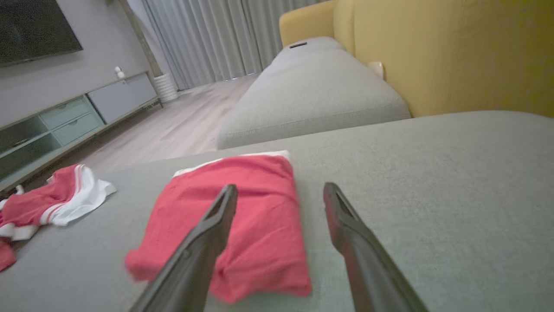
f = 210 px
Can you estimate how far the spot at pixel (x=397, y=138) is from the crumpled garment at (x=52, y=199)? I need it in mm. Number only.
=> 603
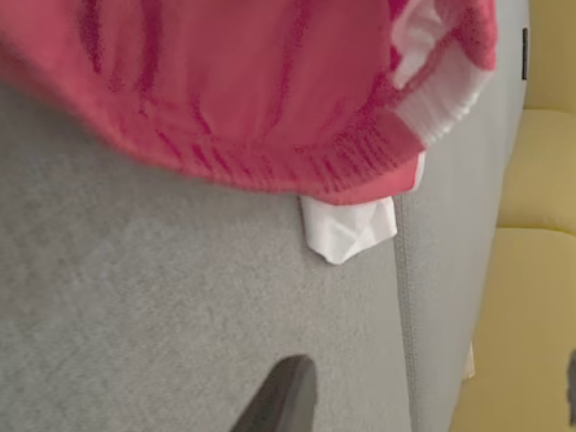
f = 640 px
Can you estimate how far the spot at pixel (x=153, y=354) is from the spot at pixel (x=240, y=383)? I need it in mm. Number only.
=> 46
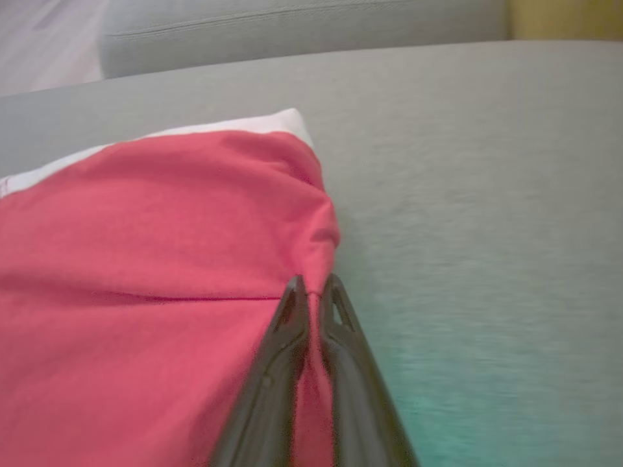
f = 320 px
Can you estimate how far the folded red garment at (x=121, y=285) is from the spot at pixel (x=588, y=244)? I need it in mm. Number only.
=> 203
